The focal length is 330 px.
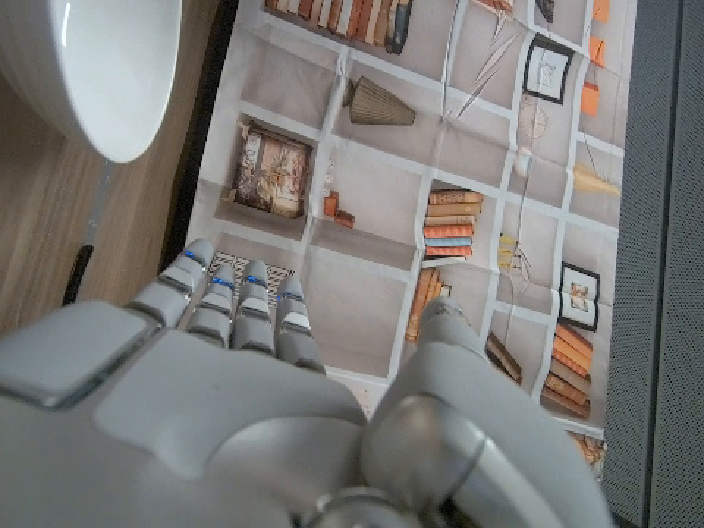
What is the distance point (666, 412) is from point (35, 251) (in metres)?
1.698

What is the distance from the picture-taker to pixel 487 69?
683 millimetres

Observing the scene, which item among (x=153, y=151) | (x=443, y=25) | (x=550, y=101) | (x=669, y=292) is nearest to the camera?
(x=153, y=151)

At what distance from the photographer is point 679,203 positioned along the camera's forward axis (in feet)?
4.344

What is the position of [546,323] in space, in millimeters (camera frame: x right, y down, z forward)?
(375, 109, 678)

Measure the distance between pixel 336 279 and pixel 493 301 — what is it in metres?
0.306

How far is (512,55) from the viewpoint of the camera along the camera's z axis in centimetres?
70.3

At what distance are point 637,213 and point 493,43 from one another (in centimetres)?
112.1

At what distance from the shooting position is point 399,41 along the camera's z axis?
62.6 centimetres

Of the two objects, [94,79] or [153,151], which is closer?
[94,79]

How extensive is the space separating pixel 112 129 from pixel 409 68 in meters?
0.574

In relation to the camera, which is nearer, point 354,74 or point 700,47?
point 354,74

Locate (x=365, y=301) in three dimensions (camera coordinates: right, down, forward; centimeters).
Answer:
(2.1, 6.1, 57.9)

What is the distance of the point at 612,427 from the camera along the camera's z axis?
1335 mm

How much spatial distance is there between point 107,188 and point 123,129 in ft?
0.440

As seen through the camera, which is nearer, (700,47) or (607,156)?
(607,156)

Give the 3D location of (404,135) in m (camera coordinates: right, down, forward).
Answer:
(0.092, -0.219, 0.623)

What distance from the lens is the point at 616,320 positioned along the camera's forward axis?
54.12 inches

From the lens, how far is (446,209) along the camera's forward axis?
0.642 metres

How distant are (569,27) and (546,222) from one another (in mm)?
391

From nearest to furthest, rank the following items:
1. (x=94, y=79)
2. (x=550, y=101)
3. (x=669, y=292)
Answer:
(x=94, y=79) < (x=550, y=101) < (x=669, y=292)

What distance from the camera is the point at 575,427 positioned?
687 mm

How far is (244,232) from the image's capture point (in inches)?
20.35
